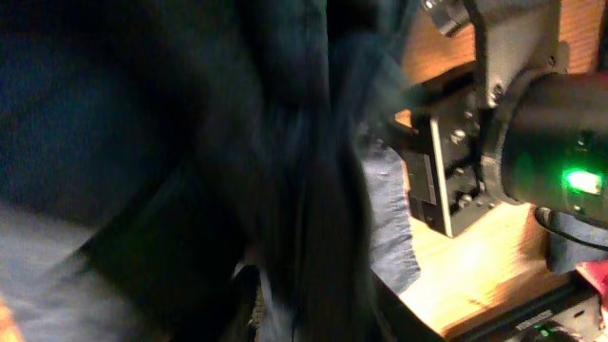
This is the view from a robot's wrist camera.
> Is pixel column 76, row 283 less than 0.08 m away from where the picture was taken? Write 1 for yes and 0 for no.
0
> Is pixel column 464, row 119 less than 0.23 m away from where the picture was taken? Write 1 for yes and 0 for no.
1
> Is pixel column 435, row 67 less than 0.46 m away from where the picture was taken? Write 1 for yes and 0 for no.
1
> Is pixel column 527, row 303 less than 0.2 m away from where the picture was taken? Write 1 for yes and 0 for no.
0
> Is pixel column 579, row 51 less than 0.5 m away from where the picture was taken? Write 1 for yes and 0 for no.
1
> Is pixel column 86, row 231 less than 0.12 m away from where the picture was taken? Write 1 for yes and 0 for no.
0
